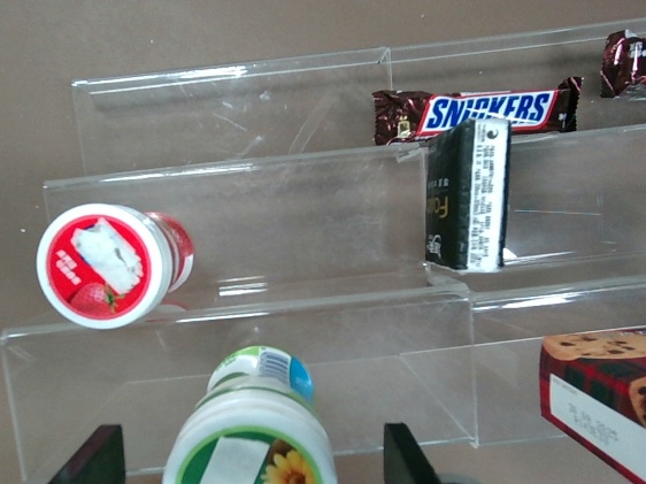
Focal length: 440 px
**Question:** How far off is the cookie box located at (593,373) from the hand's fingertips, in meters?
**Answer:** 0.136 m

